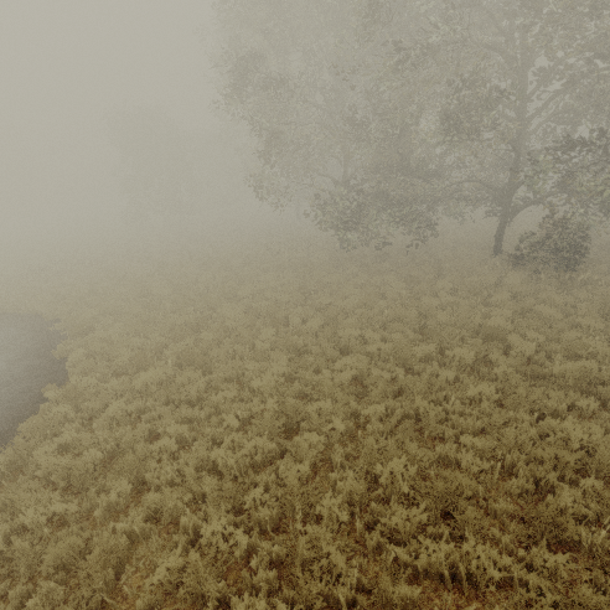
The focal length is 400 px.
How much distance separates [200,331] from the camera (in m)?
13.0

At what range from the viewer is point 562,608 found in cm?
426

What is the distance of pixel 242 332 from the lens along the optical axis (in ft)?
39.3

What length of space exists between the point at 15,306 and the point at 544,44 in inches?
897

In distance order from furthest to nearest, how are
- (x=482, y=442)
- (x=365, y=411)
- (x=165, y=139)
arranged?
(x=165, y=139) → (x=365, y=411) → (x=482, y=442)

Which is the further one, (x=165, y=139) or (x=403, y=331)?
(x=165, y=139)

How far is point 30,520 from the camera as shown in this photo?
17.2 ft

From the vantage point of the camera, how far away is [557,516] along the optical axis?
5506mm

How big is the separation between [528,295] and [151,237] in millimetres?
31636

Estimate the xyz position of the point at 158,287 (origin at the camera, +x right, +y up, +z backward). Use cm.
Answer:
(-706, 80, -1861)

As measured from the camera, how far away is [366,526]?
5.63m

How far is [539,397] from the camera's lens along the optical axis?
8.18m

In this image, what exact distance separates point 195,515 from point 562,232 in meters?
17.3

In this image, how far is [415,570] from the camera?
4891mm

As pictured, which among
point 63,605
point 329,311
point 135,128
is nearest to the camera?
point 63,605

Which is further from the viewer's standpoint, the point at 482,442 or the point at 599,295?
the point at 599,295

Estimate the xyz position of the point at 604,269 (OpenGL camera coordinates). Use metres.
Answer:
(11.59, 1.27, -16.57)

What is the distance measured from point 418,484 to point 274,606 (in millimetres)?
2881

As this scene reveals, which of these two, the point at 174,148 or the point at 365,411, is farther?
the point at 174,148

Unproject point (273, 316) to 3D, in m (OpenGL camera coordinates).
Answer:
(-1.16, -0.47, -13.97)

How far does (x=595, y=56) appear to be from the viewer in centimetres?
1460

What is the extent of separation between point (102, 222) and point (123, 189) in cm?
1391
